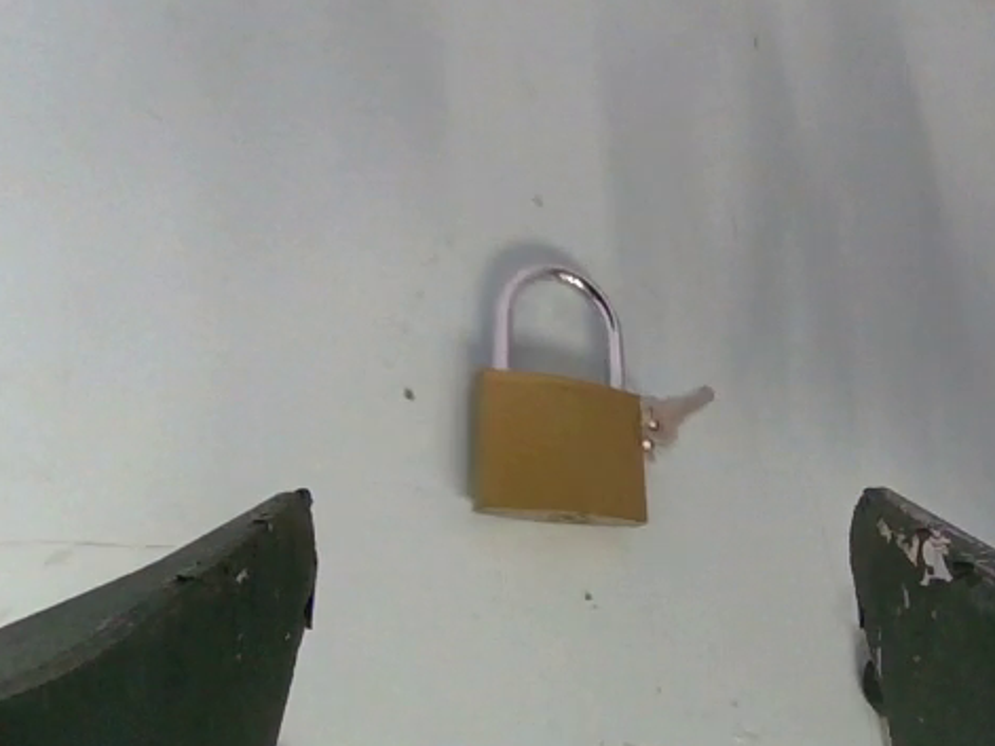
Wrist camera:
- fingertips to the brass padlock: 17.4 cm
